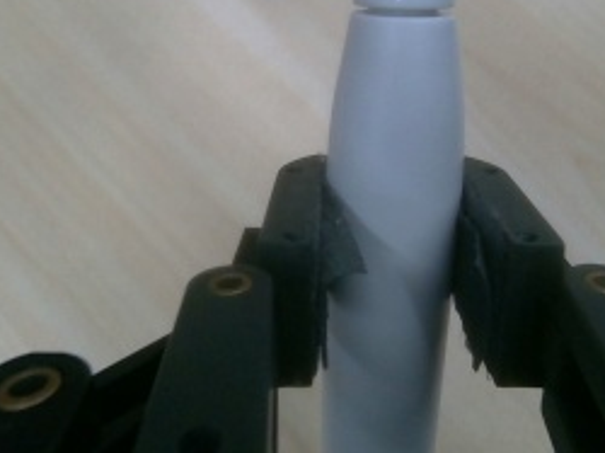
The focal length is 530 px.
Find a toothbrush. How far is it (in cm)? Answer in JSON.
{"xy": [398, 110], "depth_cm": 8.0}
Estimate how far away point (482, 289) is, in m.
0.079
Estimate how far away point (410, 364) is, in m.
0.091
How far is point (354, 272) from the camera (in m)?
0.088
